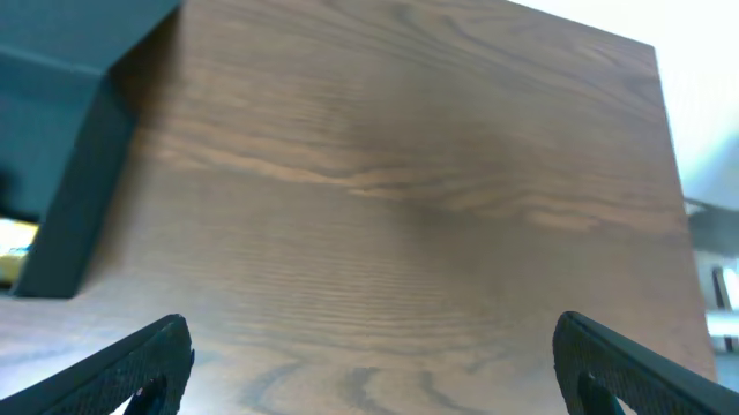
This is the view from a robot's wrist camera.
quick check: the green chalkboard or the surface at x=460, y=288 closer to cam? No green chalkboard in this image.
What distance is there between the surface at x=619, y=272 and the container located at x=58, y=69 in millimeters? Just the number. 639
